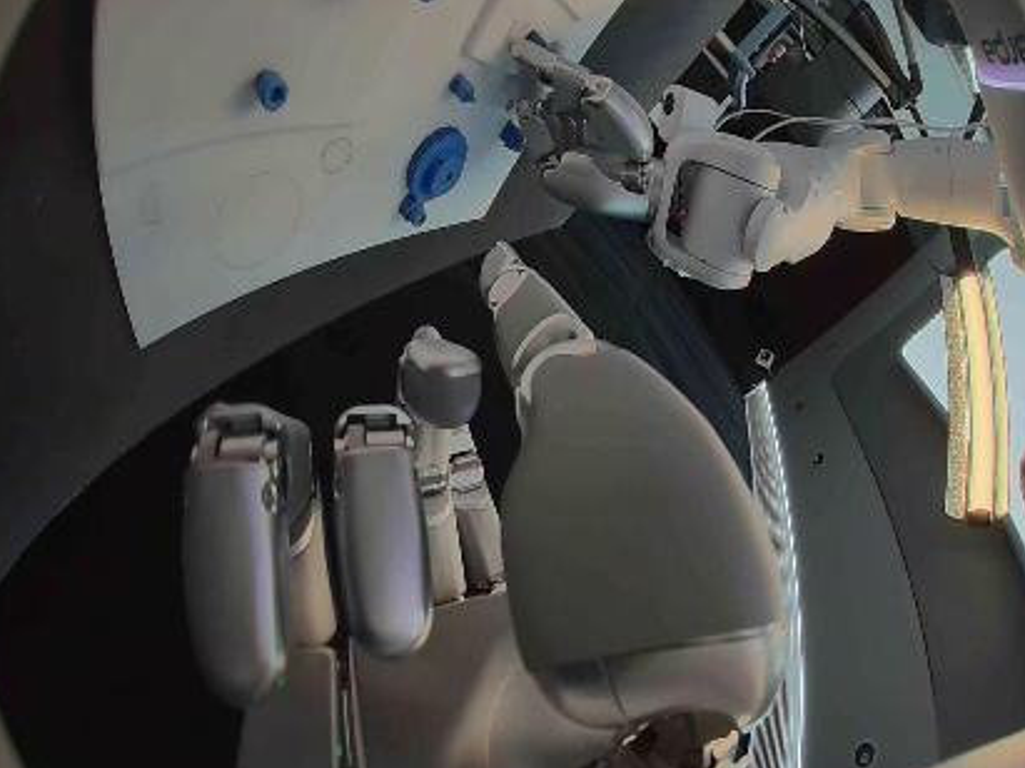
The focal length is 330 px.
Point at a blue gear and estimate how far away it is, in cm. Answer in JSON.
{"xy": [440, 160], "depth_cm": 24.7}
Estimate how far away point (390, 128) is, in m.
0.20
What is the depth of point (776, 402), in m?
1.81
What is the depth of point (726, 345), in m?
2.11
